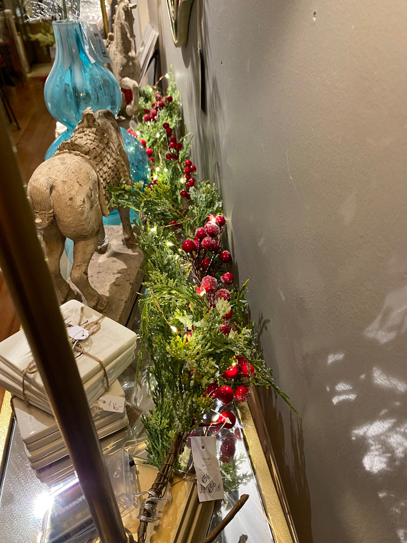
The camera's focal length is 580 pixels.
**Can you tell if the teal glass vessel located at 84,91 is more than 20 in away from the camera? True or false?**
True

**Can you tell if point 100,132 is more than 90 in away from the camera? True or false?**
False

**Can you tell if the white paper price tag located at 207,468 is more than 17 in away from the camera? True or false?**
True

